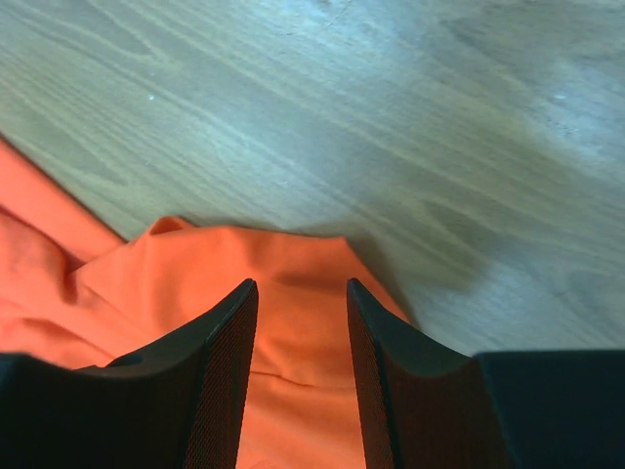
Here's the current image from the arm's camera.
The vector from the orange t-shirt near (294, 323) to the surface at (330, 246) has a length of 4.2 cm.
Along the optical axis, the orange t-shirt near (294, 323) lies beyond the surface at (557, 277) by 3.8 cm.
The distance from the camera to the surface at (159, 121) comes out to 19.1 cm.
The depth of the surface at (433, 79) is 13.8 cm.
